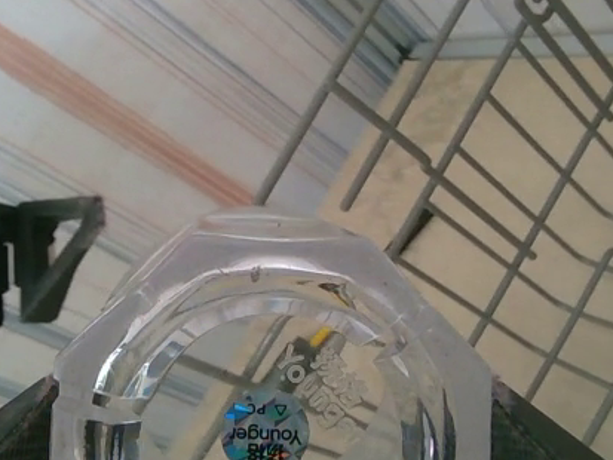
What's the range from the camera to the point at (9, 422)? roughly 2.9 inches
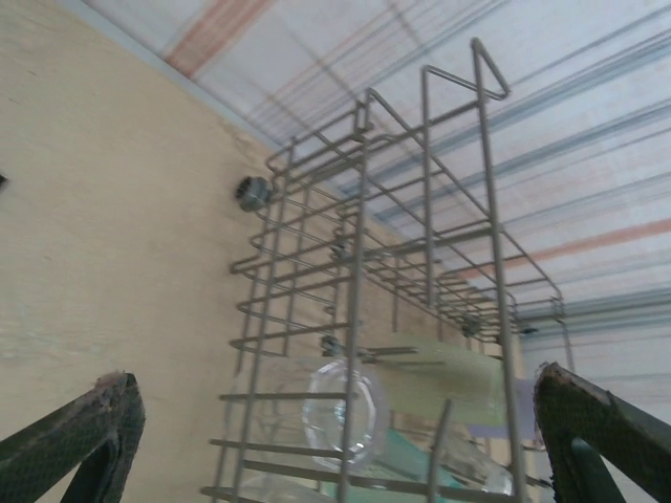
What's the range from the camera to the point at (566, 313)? roughly 35.8 inches
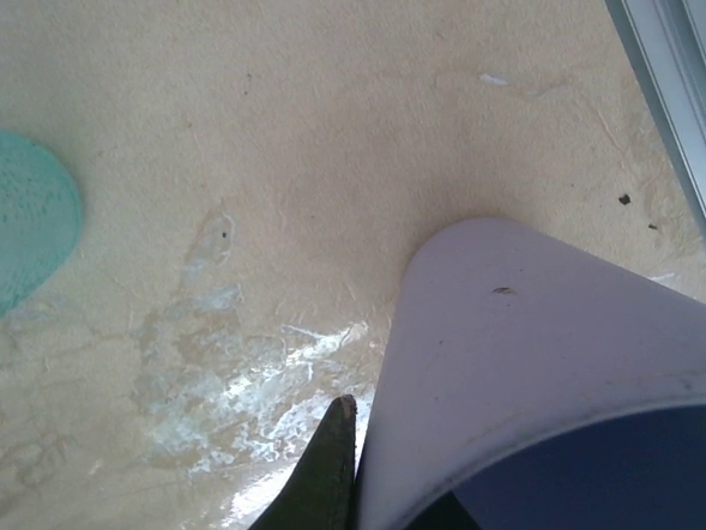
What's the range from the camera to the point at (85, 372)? roughly 7.5 inches
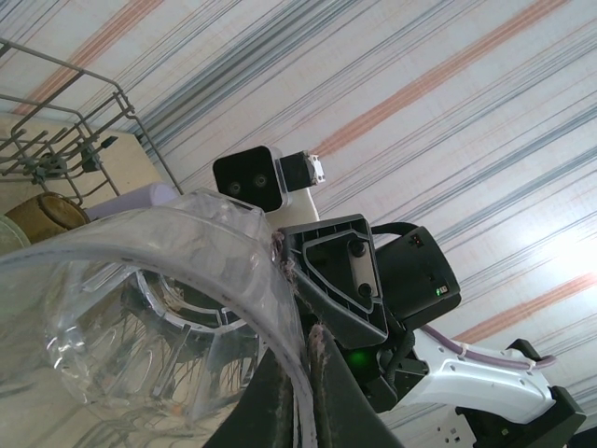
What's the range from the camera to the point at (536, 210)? roughly 29.7 inches
